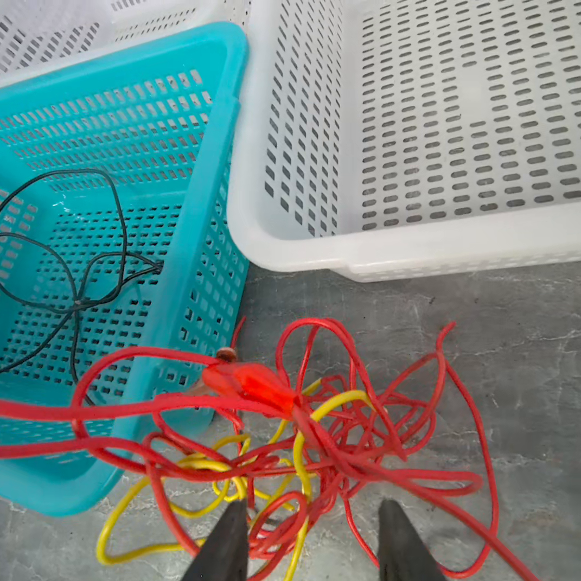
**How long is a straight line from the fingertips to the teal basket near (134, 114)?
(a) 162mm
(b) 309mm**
(b) 309mm

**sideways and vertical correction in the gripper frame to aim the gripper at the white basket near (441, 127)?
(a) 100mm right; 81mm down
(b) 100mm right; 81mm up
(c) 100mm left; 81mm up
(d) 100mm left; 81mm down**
(b) 100mm right; 81mm up

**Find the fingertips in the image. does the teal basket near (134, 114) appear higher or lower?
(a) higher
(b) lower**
(a) higher

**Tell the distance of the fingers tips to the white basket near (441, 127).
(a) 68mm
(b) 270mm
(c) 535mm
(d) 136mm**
(b) 270mm

